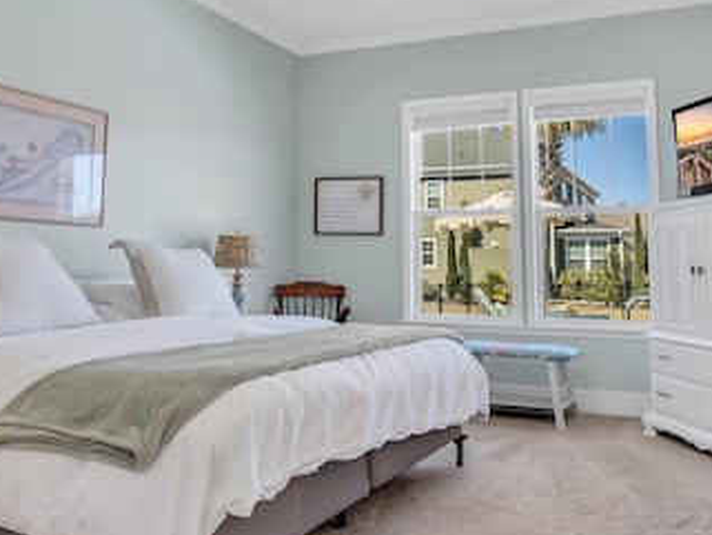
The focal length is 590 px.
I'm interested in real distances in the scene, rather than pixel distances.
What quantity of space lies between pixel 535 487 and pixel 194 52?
373 centimetres

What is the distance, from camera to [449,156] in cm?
494

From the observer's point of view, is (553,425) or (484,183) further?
(484,183)

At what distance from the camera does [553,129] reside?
4.49 meters

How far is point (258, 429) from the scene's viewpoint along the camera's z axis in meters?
1.71

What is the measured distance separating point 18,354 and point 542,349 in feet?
9.51

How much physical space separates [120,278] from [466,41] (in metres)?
3.06

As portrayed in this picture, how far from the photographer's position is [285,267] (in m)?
5.33

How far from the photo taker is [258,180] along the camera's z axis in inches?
200

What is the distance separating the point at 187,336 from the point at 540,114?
10.3 feet

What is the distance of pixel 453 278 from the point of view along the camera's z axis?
4.86m

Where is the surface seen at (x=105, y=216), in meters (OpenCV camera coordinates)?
(-1.43, -0.28, 3.97)

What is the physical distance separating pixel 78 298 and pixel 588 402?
325cm

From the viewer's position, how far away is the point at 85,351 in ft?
7.17

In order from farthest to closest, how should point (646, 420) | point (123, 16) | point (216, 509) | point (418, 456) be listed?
point (123, 16) > point (646, 420) > point (418, 456) > point (216, 509)

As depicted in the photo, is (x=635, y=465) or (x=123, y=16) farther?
(x=123, y=16)

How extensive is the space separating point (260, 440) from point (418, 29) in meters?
4.09

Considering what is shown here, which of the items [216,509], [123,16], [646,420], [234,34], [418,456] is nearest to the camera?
[216,509]

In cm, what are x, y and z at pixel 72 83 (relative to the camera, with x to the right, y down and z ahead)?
(-153, -102, 386)

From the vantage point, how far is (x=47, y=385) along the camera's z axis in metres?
1.86

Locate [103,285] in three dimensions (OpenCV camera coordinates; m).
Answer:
(-1.32, 0.12, 3.60)

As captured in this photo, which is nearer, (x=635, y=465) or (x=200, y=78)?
(x=635, y=465)

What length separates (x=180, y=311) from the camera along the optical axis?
3.44 meters
